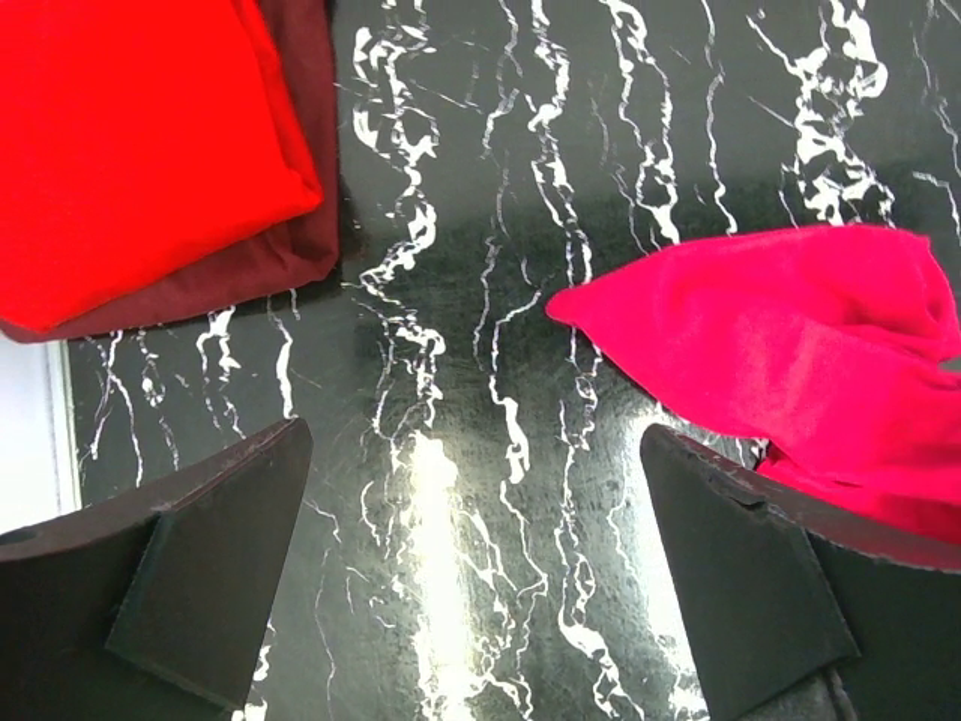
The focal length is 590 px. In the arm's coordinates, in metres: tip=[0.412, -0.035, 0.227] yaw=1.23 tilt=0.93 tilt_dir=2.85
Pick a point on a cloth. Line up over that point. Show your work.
Cloth: pixel (805, 338)
Spot straight below the gripper: (500, 418)
Offset right in the picture ≈ 0.162 m
Offset up in the picture ≈ 0.047 m
Picture right, in the arm's axes = (cos(yaw), sin(yaw)) = (cos(1.23), sin(1.23)) = (0.334, 0.942)
Picture up, in the arm's axes = (-sin(yaw), cos(yaw)) = (-0.942, 0.334)
Move = offset right × picture right + offset up × picture up = 0.162 × (0.334, 0.942) + 0.047 × (-0.942, 0.334) = (0.010, 0.168) m
Goal = tip + move = (0.412, -0.035) + (0.010, 0.168) = (0.422, 0.133) m
Distance to move = √(0.010² + 0.168²) = 0.168 m
Lined up before moving (within 0.02 m)? 0.168 ≥ 0.02, so no
